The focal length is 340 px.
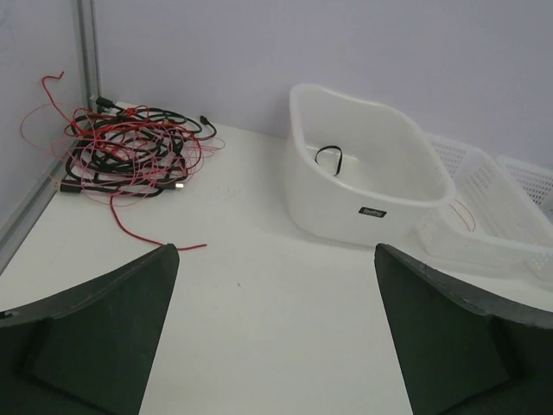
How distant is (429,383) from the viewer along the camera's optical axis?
0.319ft

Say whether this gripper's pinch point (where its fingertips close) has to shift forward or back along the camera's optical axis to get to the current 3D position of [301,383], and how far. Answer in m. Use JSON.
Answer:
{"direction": "forward", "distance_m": 0.267}

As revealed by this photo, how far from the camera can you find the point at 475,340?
74mm

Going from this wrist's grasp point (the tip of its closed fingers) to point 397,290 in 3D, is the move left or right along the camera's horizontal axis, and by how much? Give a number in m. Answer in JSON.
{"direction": "right", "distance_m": 0.045}

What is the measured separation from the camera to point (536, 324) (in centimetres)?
6.1

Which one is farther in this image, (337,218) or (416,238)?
(416,238)

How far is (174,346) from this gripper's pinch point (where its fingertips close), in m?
0.319

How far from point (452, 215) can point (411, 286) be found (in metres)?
0.749

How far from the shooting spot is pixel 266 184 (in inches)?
26.25

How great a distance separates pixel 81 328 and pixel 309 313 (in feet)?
1.439

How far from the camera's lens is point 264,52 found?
674 millimetres

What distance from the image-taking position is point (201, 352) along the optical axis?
410 mm

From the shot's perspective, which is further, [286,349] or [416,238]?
[416,238]

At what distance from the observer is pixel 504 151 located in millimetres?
864

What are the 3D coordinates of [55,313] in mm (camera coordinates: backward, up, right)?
(-76, -23, -50)

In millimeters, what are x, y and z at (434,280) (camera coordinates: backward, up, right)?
(-99, -20, 46)

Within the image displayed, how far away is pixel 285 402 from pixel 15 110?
1.761ft

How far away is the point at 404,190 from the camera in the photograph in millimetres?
687

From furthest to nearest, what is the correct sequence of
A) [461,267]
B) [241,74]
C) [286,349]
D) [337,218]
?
[241,74] → [461,267] → [337,218] → [286,349]

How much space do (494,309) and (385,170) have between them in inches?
28.42

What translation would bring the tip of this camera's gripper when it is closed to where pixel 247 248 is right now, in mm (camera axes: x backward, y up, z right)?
(-393, -40, -48)

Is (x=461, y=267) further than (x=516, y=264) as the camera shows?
No

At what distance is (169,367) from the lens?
388 millimetres

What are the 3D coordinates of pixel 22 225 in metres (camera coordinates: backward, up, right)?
(-0.472, -0.017, -0.360)

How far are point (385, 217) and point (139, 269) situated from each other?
1.597ft

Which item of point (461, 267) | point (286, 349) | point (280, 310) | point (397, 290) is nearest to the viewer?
point (397, 290)

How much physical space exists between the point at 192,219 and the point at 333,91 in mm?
418
